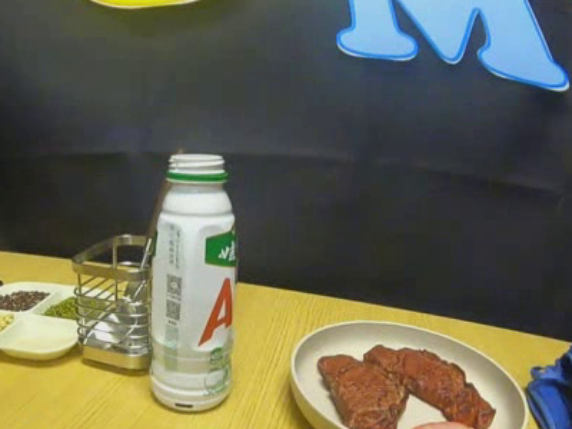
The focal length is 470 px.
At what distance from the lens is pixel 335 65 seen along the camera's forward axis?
66.7 cm

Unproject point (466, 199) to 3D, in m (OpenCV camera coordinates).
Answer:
(0.274, -0.044, 0.669)

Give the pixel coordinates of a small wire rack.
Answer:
(113,302)

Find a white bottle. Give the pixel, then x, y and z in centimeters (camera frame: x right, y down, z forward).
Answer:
(193, 288), at (-6.3, 5.7, 31.1)

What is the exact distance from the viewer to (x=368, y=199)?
0.69 metres

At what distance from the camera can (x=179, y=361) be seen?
0.32 meters

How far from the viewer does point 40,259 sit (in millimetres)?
711

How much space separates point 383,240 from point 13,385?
541 millimetres

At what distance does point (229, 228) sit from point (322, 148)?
15.59 inches

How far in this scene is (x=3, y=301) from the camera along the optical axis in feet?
1.54

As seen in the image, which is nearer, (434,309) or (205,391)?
(205,391)

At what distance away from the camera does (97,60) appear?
683mm

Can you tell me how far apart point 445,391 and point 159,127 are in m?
0.56

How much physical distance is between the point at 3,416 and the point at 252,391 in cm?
21.0

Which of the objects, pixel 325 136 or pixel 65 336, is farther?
pixel 325 136

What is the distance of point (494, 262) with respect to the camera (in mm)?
675

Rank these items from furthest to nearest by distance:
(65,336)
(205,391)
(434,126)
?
1. (434,126)
2. (65,336)
3. (205,391)

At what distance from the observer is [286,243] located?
0.70 metres

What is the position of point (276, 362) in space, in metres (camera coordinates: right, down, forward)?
(-0.005, 0.160, 0.433)
